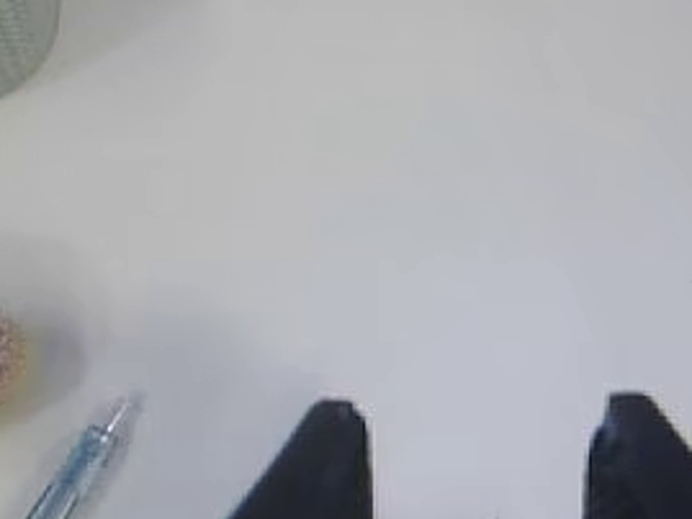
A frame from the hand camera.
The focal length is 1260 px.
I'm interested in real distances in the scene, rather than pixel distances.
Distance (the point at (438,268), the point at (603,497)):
33 centimetres
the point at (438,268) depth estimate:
43 centimetres
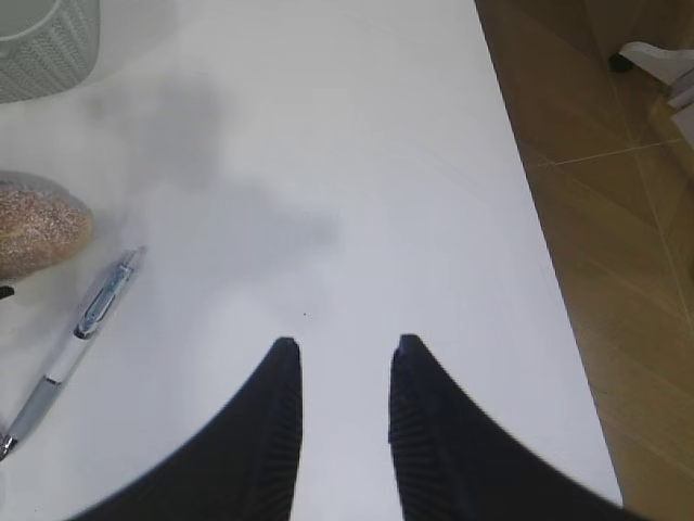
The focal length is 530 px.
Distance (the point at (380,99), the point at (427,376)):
35 centimetres
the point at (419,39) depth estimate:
43 centimetres
